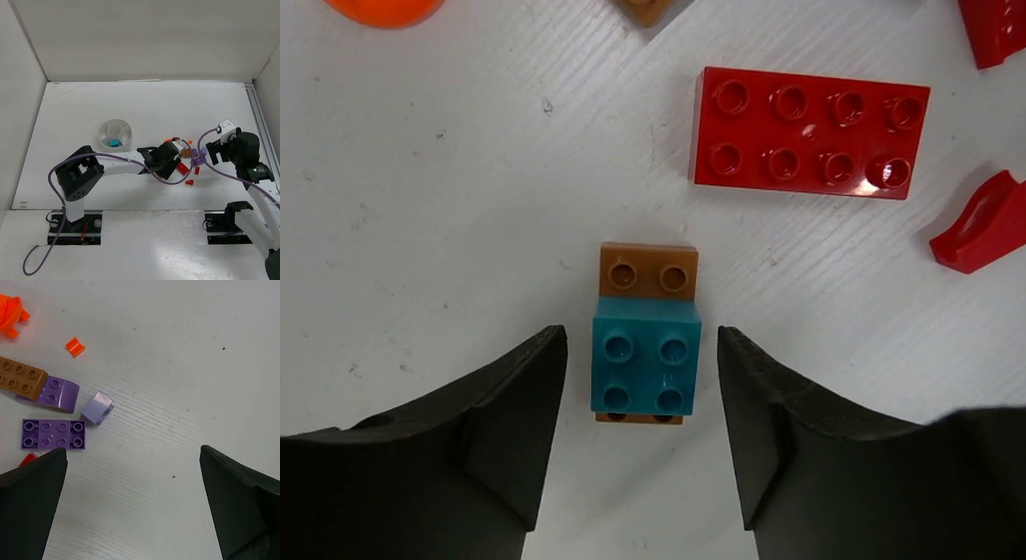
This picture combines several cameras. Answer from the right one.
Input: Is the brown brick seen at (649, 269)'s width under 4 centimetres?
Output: yes
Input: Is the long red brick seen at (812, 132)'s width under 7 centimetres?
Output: yes
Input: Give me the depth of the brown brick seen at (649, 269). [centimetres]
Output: approx. 14.5 centimetres
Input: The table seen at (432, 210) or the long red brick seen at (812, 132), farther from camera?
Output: the table
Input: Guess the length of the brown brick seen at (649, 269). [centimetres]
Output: approx. 3.1 centimetres
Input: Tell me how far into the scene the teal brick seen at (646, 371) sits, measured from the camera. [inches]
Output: approx. 5.2 inches
